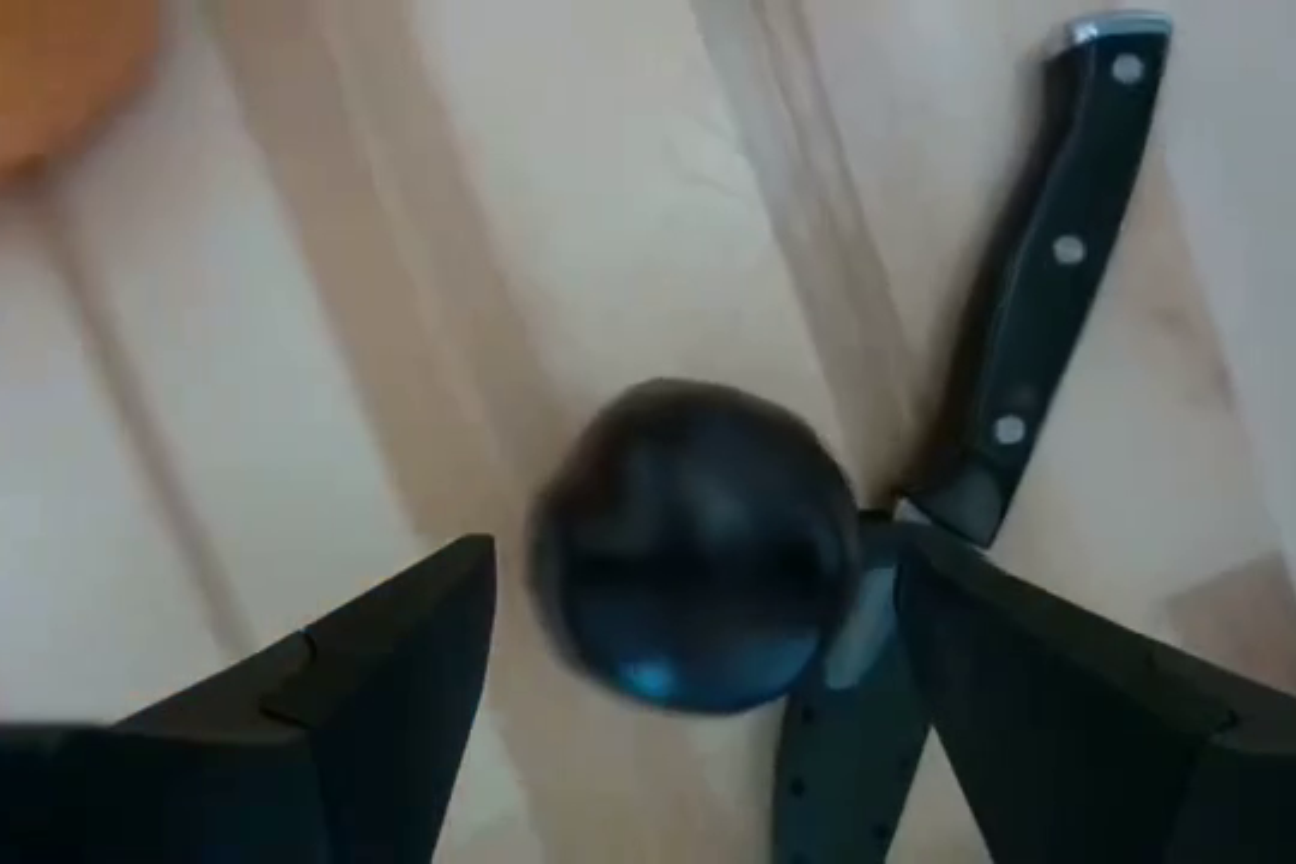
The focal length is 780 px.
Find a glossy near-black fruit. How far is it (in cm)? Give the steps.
Position in the image: (697, 519)
Opposite edges: (568, 462), (829, 633)
Apparent span = sqrt((829 - 568)^2 + (633 - 462)^2) = 312 px
Real span ≈ 4.8 cm
Distance from the camera = focal length * real span / apparent span = 780 * 4.8 / 312 = 12.0 cm
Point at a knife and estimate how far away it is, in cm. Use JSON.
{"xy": [855, 721], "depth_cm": 14.9}
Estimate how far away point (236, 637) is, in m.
0.150
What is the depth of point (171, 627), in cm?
14.8
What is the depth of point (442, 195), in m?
0.148
